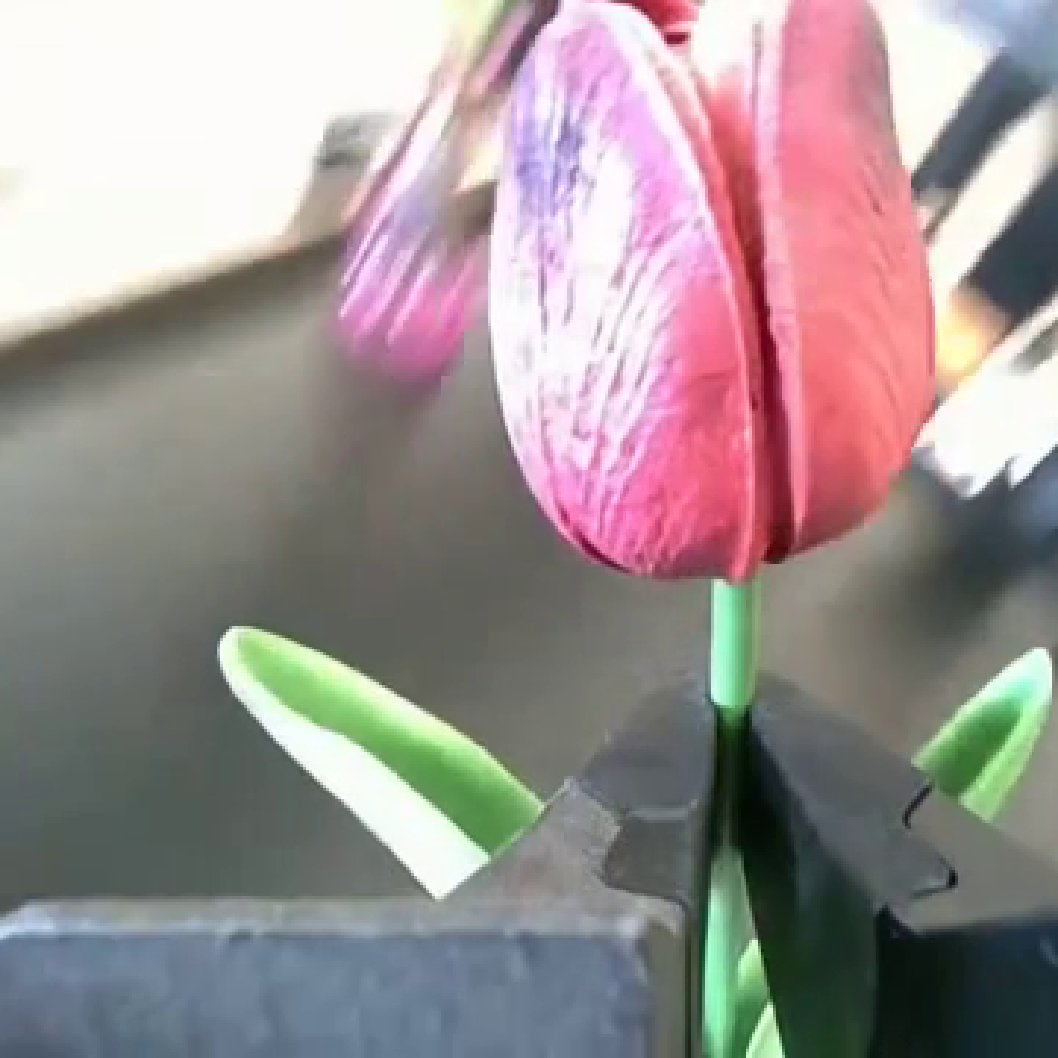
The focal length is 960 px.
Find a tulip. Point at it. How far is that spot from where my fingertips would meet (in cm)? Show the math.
Where the fingertips would meet: at (726, 705), depth ≈ 11.0 cm
Tulip: at (709, 310), depth ≈ 7.8 cm
Ahead = object depth − fingertip depth = 7.8 − 11.0 = -3.2 cm
Right of the fingertips ≈ -0.4 cm
Down from the fingertips ≈ -3.8 cm
Distance = √(ahead² + right² + down²) = √((-3.2)² + (-0.4)² + (-3.8)²) = 5.0 cm
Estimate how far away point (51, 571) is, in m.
0.337
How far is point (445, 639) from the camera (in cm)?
38.0
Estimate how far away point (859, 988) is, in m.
0.061
